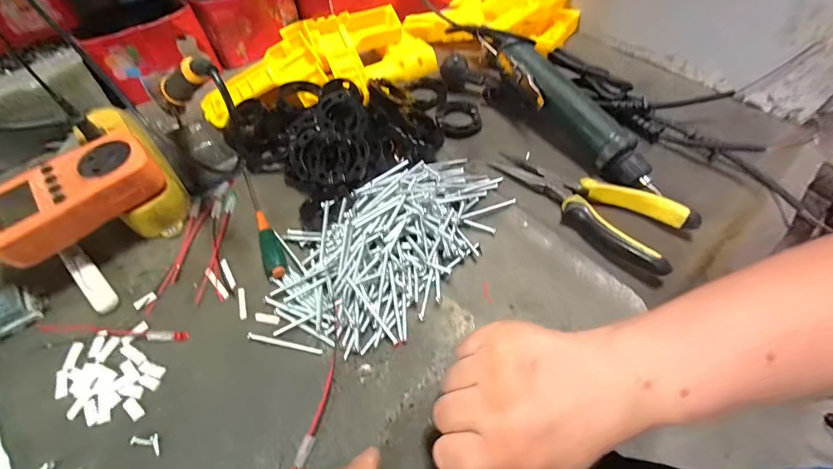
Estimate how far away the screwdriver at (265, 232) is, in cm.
36.3
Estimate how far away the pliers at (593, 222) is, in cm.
35.9
